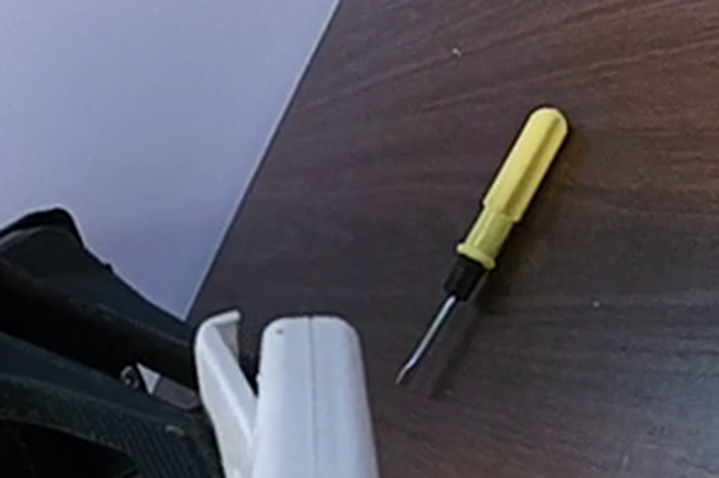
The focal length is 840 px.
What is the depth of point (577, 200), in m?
0.353
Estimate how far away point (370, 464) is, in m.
0.104
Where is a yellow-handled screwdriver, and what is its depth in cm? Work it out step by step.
Location: (530, 158)
Edge pixels: (410, 375), (557, 111)
Apparent size = sqrt((557 - 410)**2 + (375 - 111)**2) = 302 px
Physical size ~ 14.4 cm
Depth = focal length * physical size / apparent size = 840 * 14.4 / 302 = 40.1 cm
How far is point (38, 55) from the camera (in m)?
0.730
